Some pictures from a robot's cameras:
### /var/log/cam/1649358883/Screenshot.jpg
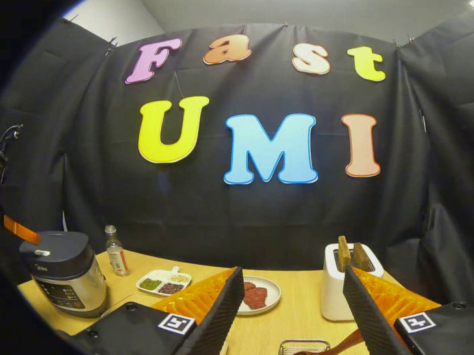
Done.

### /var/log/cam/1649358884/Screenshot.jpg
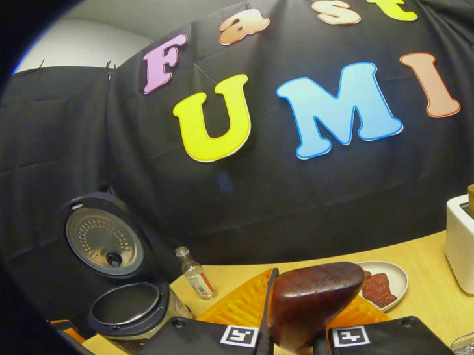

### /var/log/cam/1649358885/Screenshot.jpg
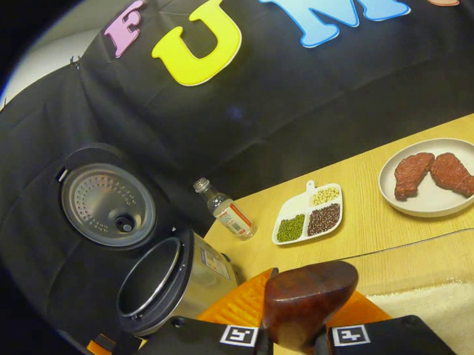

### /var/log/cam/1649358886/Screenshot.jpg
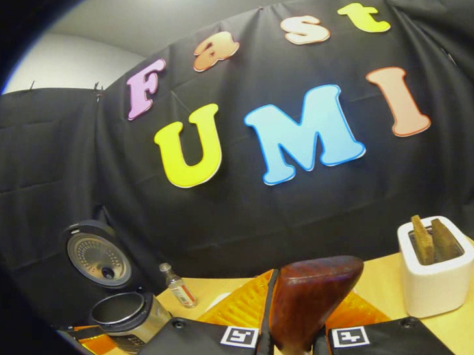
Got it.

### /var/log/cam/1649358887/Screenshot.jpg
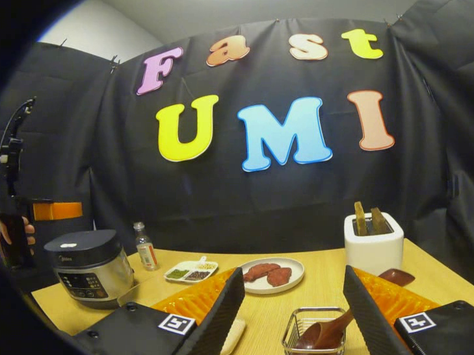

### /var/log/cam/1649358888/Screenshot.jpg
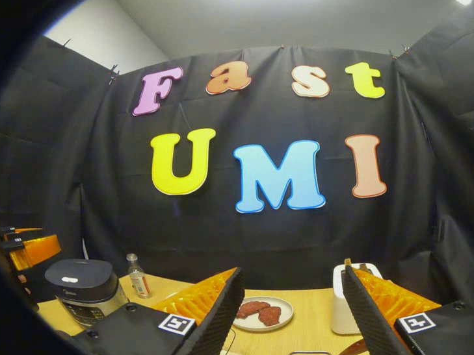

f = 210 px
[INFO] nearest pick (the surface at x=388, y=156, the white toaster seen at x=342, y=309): The white toaster seen at x=342, y=309
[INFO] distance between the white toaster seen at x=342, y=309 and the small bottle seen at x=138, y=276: 653 mm
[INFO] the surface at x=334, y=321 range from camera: 327 mm
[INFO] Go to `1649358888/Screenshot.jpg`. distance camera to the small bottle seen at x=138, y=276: 604 mm
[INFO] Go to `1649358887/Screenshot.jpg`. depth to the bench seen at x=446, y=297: 175 mm
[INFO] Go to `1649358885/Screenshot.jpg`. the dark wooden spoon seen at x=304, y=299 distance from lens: 53 mm
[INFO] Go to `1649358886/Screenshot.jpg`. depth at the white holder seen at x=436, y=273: 165 mm
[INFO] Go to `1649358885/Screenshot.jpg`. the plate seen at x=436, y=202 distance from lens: 211 mm
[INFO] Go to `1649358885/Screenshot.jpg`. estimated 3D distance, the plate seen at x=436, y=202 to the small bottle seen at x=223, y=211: 438 mm
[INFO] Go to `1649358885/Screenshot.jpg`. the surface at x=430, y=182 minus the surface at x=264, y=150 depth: -381 mm
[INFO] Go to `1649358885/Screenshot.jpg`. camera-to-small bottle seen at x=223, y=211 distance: 485 mm
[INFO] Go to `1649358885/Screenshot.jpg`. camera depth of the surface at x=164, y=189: 845 mm
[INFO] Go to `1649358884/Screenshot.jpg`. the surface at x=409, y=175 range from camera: 466 mm
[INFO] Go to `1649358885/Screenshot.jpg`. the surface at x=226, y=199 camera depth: 488 mm
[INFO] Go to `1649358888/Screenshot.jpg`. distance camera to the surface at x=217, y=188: 827 mm
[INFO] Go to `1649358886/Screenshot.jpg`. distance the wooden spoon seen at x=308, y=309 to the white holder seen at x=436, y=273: 306 mm
